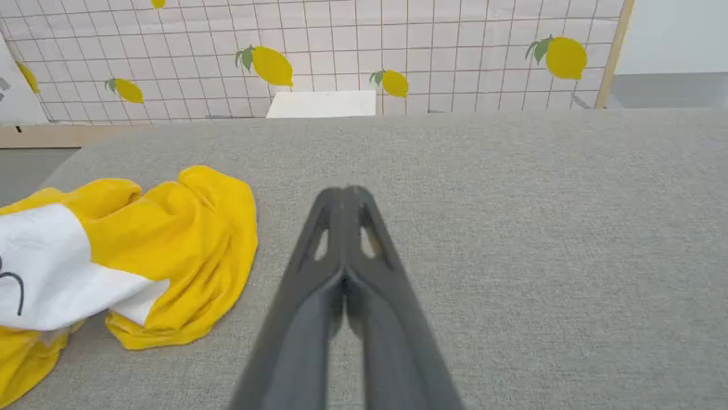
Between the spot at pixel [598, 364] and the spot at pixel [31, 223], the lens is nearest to the spot at pixel [31, 223].
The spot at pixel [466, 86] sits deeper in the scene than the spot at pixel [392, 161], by 57.2 centimeters.
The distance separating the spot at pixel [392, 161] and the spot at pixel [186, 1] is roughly 68.6 centimeters.
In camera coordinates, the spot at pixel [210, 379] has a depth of 23.4 centimeters.
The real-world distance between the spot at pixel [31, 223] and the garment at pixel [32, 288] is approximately 3.1 centimeters.
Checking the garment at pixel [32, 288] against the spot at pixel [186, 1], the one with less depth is the garment at pixel [32, 288].
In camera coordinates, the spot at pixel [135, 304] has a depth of 23.5 centimeters.
